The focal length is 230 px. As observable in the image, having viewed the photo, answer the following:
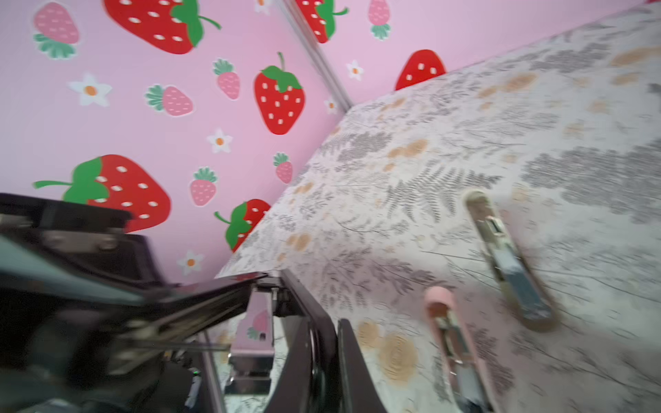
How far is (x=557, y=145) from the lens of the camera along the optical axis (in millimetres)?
258

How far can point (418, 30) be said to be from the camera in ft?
1.763

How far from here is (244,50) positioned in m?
0.647

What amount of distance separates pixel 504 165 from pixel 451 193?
66mm

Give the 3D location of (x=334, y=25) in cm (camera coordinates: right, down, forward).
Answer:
(2.3, -46.7, 65.9)

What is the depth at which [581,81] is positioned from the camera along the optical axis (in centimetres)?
29.1

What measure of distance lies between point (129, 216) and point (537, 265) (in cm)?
32.5

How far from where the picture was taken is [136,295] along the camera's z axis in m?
0.097

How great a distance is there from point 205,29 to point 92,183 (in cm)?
43.6

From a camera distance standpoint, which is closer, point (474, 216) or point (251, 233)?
point (474, 216)

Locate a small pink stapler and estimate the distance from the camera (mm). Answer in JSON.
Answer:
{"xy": [452, 336], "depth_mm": 168}

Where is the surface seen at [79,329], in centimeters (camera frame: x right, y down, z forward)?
(-9.0, 4.4, 8.4)

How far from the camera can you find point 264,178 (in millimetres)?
712

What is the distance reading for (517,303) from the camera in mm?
178

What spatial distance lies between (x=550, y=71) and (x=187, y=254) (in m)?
0.810

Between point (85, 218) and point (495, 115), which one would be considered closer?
point (85, 218)

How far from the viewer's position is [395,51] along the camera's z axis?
0.606 metres

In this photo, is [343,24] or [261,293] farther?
[343,24]
